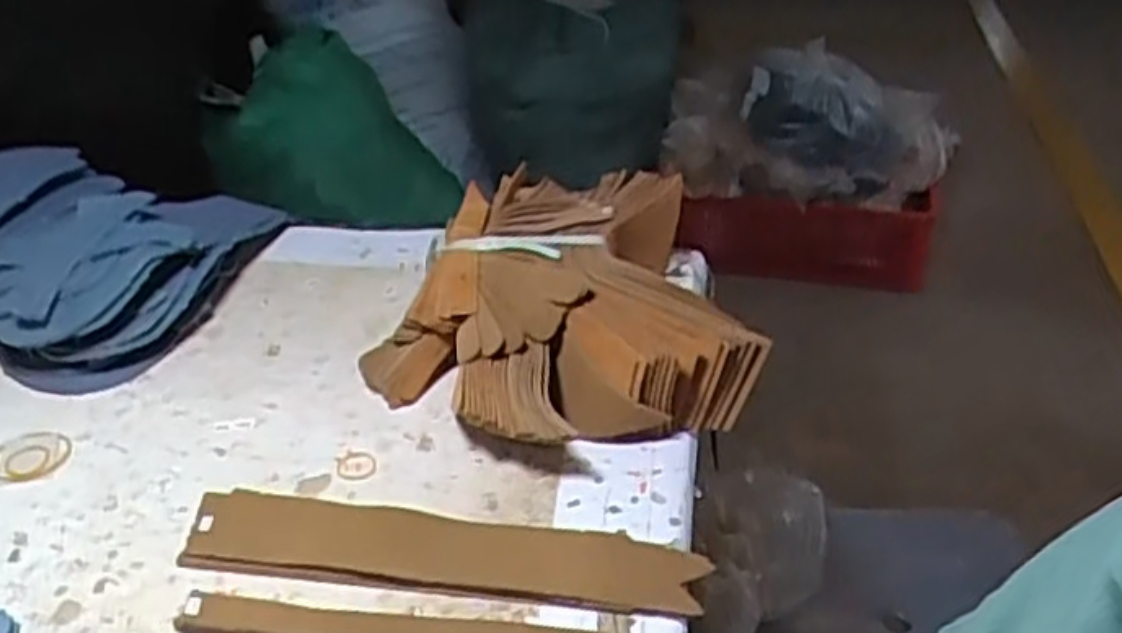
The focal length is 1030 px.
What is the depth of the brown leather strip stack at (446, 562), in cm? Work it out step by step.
Endpoints: (193, 525), (698, 579)
Actual size ≈ 24.1 cm
Apparent size = √((698 − 193)² + (579 − 525)²) = 508 px
Depth = focal length × actual size ÷ apparent size = 1030 × 24.1 ÷ 508 = 48.9 cm
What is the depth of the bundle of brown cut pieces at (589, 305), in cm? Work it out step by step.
Endpoints: (362, 356), (768, 356)
Actual size ≈ 23.9 cm
Apparent size = 768 − 362 = 406 px
Depth = focal length × actual size ÷ apparent size = 1030 × 23.9 ÷ 406 = 60.6 cm
